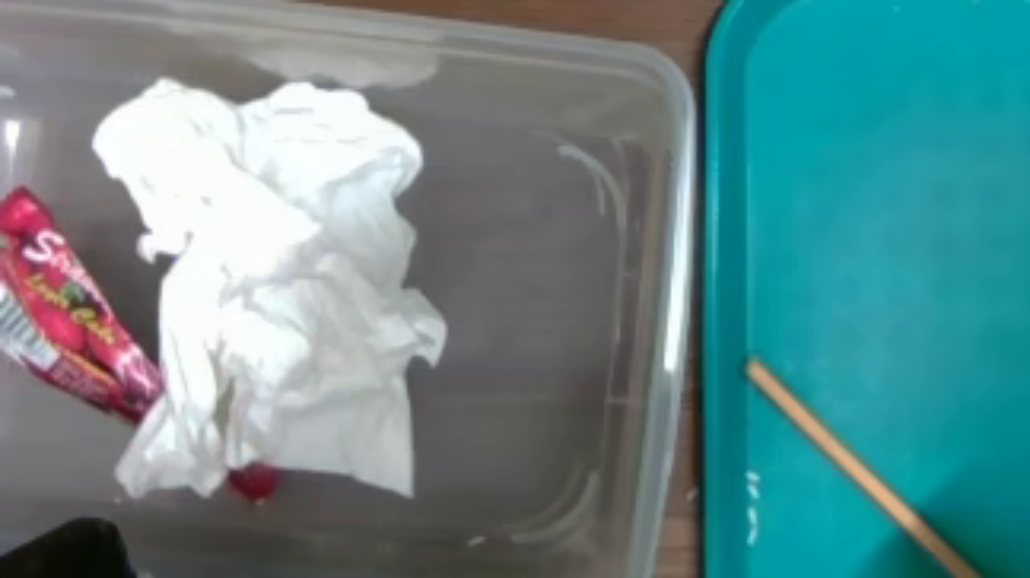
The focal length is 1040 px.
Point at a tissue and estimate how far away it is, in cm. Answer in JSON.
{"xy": [265, 179], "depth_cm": 35.1}
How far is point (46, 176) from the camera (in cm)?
39.6
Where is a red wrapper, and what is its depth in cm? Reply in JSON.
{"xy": [39, 322], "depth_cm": 35.3}
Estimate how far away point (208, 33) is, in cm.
32.6
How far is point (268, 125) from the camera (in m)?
0.359
